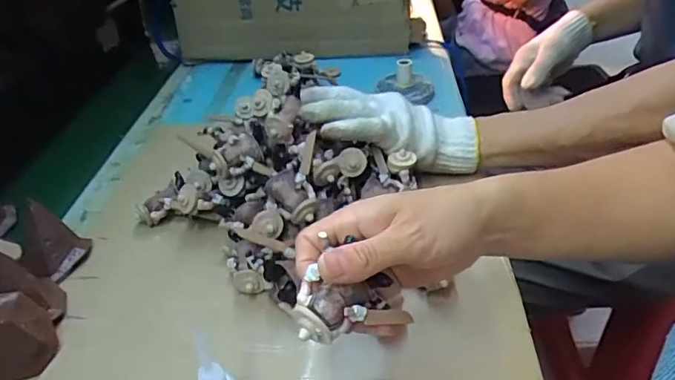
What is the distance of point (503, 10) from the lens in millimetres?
1395

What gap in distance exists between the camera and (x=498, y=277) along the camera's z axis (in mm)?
399

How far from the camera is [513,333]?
374 millimetres

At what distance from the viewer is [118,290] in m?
0.45

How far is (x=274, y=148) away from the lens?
0.49 metres

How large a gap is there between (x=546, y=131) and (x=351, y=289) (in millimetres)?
317

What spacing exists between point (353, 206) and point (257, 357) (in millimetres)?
151

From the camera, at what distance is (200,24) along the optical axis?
816mm

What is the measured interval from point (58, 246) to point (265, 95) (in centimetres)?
23.8

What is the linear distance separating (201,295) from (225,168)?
116mm

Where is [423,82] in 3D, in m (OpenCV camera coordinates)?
(0.122, -0.152, 0.714)

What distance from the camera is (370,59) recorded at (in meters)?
0.82

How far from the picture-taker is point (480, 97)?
4.612 feet

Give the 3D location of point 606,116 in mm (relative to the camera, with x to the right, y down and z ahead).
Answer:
(256, -70, 483)

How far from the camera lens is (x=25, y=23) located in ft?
2.59

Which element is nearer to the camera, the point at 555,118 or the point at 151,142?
the point at 555,118

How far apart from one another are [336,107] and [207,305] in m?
0.21

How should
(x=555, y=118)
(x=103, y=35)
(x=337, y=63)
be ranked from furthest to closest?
(x=103, y=35)
(x=337, y=63)
(x=555, y=118)

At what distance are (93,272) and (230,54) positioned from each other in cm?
52.0

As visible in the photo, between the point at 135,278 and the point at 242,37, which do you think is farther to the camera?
the point at 242,37

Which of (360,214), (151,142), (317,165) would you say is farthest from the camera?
(151,142)

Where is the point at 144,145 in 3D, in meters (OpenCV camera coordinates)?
(-0.247, -0.057, 0.650)
